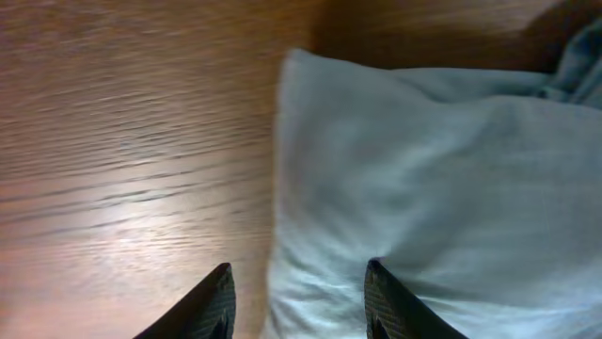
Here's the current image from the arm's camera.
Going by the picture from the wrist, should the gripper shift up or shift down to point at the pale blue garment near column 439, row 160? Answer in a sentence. In the wrist camera image, pointing straight at the pale blue garment requires the gripper to move up.
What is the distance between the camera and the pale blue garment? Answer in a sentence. From the viewpoint of this photo, the pale blue garment is 11.7 centimetres away.
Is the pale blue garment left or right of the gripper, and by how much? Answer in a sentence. Measured sideways from the fingers, the position of the pale blue garment is 5.4 centimetres to the right.
